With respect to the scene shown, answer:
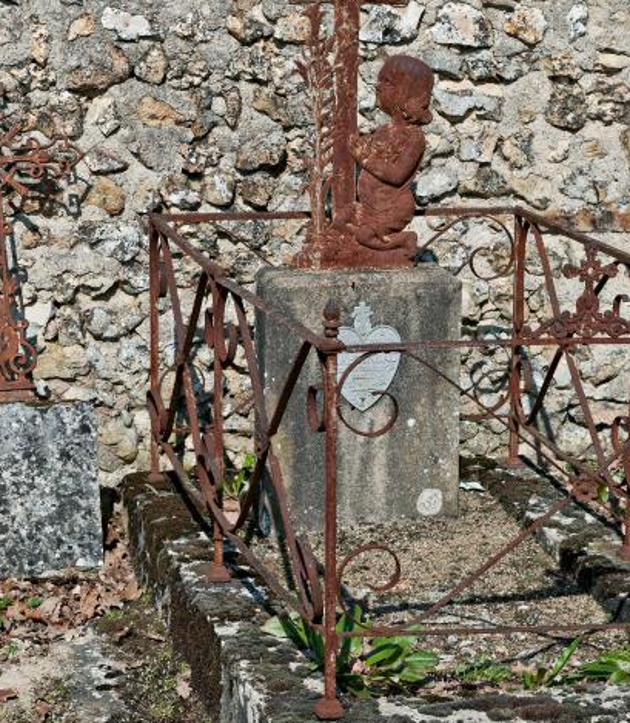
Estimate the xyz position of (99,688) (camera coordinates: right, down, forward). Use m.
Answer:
(-0.72, 1.08, 5.69)

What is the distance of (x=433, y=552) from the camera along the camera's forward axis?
608cm

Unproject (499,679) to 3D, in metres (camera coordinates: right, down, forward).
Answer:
(0.55, 0.94, 5.07)

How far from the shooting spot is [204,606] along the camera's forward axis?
5.50 meters

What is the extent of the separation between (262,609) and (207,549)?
2.08ft

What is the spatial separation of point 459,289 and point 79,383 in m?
1.75

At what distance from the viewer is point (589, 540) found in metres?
6.02

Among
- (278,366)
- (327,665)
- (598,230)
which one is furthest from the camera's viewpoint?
(598,230)

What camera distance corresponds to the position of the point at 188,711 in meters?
5.43

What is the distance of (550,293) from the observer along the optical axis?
22.2ft

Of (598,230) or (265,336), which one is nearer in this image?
(265,336)

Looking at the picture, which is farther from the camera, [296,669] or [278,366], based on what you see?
[278,366]

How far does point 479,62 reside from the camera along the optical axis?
715 centimetres

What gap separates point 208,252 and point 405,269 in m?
1.11

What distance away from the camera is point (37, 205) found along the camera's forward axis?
6884 millimetres

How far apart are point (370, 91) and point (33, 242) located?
1.50 m

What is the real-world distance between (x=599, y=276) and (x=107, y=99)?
2074 millimetres

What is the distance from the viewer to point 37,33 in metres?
6.79

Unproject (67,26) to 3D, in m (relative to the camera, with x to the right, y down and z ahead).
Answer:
(-0.97, -1.30, 6.81)

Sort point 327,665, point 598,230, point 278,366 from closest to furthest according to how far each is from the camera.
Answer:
1. point 327,665
2. point 278,366
3. point 598,230

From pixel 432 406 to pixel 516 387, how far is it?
806 mm

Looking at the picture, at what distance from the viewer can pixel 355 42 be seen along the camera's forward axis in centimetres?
622

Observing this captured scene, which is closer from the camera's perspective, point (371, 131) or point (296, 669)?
point (296, 669)
